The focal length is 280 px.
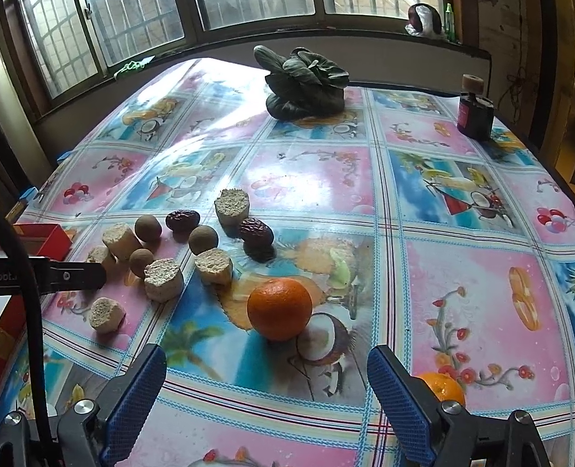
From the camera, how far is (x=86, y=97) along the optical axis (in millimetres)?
1217

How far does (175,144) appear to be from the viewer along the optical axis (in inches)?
15.05

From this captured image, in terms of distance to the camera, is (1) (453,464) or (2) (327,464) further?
(2) (327,464)

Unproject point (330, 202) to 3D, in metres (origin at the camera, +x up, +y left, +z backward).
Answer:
(0.026, -0.037, -0.236)

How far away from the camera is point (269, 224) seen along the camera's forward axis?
0.225 metres

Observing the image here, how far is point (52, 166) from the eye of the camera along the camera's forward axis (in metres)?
1.498

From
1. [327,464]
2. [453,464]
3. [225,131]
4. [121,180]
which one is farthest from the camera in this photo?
[225,131]

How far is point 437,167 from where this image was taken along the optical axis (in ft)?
0.892

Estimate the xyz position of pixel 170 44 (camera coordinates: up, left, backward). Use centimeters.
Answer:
(104.9, 58.3, -116.7)

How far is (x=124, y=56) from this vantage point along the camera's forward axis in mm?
1228

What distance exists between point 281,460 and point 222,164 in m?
0.290

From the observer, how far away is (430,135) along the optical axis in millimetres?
335

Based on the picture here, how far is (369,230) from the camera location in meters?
0.209

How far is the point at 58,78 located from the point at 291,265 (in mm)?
2324

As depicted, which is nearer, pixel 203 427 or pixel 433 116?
pixel 203 427

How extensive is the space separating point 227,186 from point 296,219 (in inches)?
3.43

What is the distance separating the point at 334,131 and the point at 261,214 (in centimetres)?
18.8

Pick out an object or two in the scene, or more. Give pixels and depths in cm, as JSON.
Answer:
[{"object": "small dark jar", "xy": [474, 111], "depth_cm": 30.9}, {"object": "desk", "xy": [478, 295], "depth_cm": 15.6}, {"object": "dark leafy vegetable", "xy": [305, 84], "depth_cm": 37.7}]
